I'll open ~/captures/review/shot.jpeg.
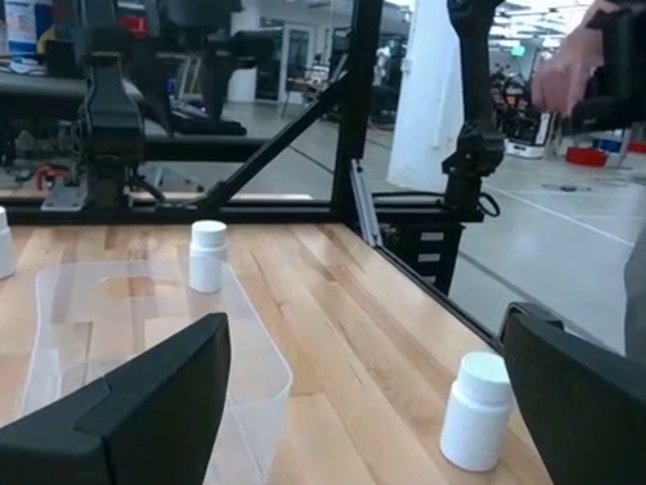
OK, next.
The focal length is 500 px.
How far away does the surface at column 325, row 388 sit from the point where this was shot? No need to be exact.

Measured from the camera, the surface at column 325, row 388 is 33 cm away.

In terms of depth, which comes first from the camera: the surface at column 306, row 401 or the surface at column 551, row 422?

Between the surface at column 306, row 401 and the surface at column 551, row 422, the one that comes first in depth is the surface at column 551, row 422.

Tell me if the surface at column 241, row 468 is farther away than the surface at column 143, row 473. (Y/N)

Y

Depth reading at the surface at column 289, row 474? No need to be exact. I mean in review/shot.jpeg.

In camera coordinates, the surface at column 289, row 474 has a depth of 27 cm.

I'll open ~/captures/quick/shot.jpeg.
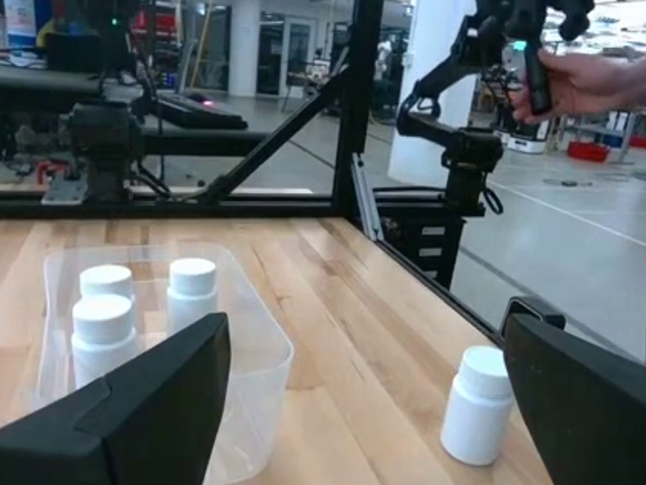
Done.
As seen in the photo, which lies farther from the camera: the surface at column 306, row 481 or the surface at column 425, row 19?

Measured from the camera, the farther of the surface at column 306, row 481 and the surface at column 425, row 19 is the surface at column 425, row 19.

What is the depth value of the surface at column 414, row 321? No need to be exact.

In this image, the depth of the surface at column 414, row 321 is roughly 41 cm.

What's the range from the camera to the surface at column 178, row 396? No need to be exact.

The surface at column 178, row 396 appears at a camera distance of 8 cm.

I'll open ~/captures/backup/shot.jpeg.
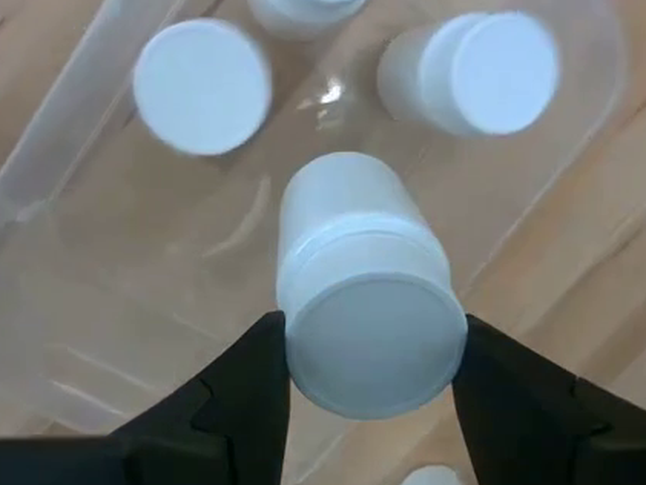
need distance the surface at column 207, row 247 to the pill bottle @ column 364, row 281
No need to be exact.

The distance of the surface at column 207, row 247 from the pill bottle @ column 364, row 281 is about 15 cm.

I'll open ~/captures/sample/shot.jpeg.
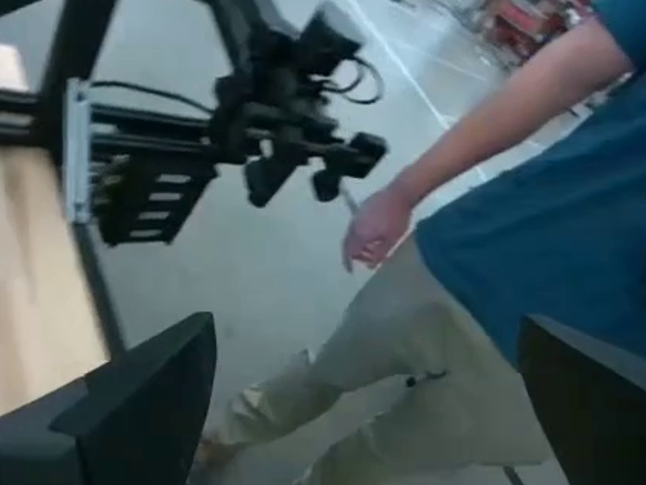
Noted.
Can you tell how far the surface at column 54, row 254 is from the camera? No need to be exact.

The distance from the camera to the surface at column 54, row 254 is 51 cm.

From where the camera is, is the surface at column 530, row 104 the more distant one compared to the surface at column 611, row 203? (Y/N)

Y

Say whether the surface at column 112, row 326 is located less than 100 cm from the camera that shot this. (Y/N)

Y

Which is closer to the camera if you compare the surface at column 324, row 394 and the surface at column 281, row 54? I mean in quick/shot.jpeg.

When the surface at column 324, row 394 and the surface at column 281, row 54 are compared by distance to the camera, the closer is the surface at column 324, row 394.

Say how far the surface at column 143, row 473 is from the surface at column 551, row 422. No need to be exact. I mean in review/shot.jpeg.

The distance from the surface at column 143, row 473 to the surface at column 551, row 422 is 7 cm.

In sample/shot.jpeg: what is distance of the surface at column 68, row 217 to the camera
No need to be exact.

The surface at column 68, row 217 is at a depth of 54 cm.

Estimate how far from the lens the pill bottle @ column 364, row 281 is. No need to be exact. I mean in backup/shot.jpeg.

From the lens, the pill bottle @ column 364, row 281 is about 9 cm away.

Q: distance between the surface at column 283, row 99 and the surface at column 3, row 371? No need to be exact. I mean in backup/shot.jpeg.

distance from the surface at column 283, row 99 to the surface at column 3, row 371 is roughly 18 cm

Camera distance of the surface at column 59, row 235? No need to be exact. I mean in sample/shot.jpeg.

The z-distance from the camera to the surface at column 59, row 235 is 52 cm.

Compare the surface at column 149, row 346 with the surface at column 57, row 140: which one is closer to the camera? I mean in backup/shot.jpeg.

Out of the surface at column 149, row 346 and the surface at column 57, row 140, closest to the camera is the surface at column 57, row 140.

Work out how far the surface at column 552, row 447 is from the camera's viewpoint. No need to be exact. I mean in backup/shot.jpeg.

The scene depth at the surface at column 552, row 447 is 6 cm.

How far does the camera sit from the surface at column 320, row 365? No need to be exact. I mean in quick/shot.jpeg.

The camera is separated from the surface at column 320, row 365 by 34 cm.

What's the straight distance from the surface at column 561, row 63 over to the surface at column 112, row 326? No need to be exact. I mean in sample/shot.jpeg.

In the real scene, the surface at column 561, row 63 and the surface at column 112, row 326 are separated by 54 cm, point to point.

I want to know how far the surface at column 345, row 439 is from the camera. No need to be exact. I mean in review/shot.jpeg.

The camera's distance to the surface at column 345, row 439 comes out to 29 cm.

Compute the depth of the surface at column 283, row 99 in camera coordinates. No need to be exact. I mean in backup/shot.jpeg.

Measured from the camera, the surface at column 283, row 99 is 21 cm away.

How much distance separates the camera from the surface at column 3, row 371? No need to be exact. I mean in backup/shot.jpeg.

Along the camera's viewing axis, the surface at column 3, row 371 is 23 cm out.

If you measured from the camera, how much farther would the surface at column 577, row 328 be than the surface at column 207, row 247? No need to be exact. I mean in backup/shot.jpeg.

Along the depth axis, the surface at column 577, row 328 lies beyond the surface at column 207, row 247 by 5 cm.

